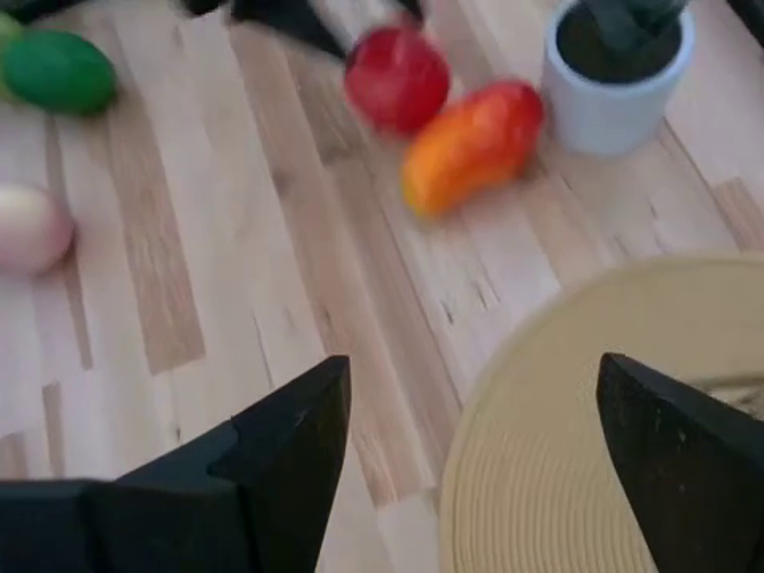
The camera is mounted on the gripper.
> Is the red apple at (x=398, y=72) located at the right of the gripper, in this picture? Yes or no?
no
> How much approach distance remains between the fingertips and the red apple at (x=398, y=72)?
0.283 meters
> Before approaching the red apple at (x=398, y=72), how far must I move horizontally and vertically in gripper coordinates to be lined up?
0.031 meters to the left, 0.070 meters up
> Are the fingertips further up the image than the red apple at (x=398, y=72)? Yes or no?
no
